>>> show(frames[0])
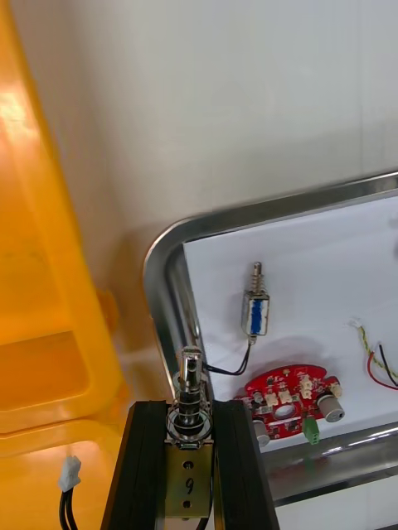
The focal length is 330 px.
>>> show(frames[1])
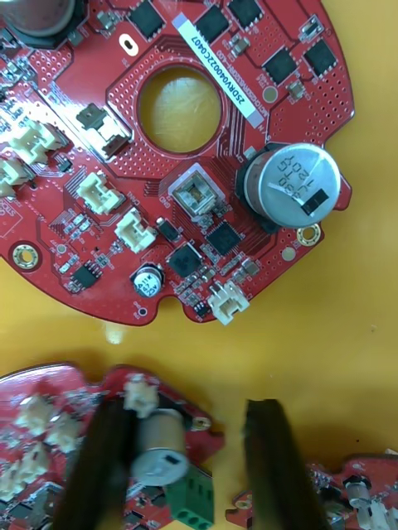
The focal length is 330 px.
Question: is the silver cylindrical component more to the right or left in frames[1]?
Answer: right

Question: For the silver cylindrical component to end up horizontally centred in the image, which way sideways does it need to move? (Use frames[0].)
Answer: left

